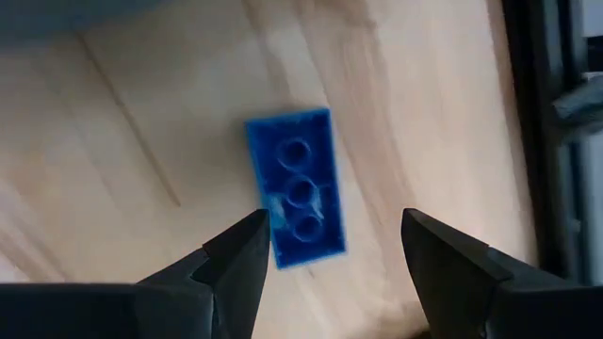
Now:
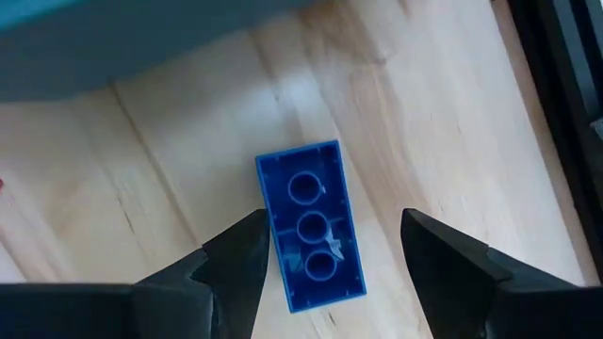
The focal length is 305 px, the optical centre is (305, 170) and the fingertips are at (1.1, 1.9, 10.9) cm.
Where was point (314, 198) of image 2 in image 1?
[303, 165]
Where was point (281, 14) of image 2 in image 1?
out of view
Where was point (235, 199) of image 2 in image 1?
[219, 159]
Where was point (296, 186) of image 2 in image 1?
[286, 153]
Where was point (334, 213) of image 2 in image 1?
[322, 179]
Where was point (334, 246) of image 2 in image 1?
[321, 210]
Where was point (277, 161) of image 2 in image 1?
[268, 128]
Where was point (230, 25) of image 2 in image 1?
out of view
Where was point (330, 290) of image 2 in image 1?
[313, 249]
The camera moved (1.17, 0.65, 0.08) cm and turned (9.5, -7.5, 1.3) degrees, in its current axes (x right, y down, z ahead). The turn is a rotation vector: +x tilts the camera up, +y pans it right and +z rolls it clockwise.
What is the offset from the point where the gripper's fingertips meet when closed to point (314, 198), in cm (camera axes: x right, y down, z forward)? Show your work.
Same point in image 1: (303, 165)
Lens distortion: small
Without the rotation = (303, 165) rotated by (-9.5, 7.5, -1.3) degrees = (344, 216)
Shift in x = 344 - 314 = 30 px
Pixels from centre = 344 - 305 = 39 px
Depth = (focal length · move right - pixels from centre · move ahead) / shift = (305 · 1.17 - 39 · 0.08) / 30 = (356.85 - 3.12) / 30 = 353.73 / 30 = 11.8 cm
Right of the camera = (x - centre x) · depth / focal length = (314 - 305) · 11.8 / 305 = 0.3 cm
Down from the camera = (y - centre y) · depth / focal length = (198 - 170) · 11.8 / 305 = 1.1 cm
From the fingertips = (right, down, depth) - fingertips = (0.3, 1.1, 11.8) - (1.1, 1.9, 10.9) = (-0.8, -0.8, 0.9) cm
Between the fingers? maybe
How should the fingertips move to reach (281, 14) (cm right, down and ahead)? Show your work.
Same point in image 1: out of view, so can't triangulate
Depth ≈ 12.8 cm
Right of the camera = (x - centre x) · depth / focal length = (281 - 305) · 12.8 / 305 = -1.0 cm
Down from the camera = (y - centre y) · depth / focal length = (14 - 170) · 12.8 / 305 = -6.5 cm
From the fingertips = (right, down, depth) - fingertips = (-1.0, -6.5, 12.8) - (1.1, 1.9, 10.9) = (-2.1, -8.4, 1.9) cm
Between the fingers? no
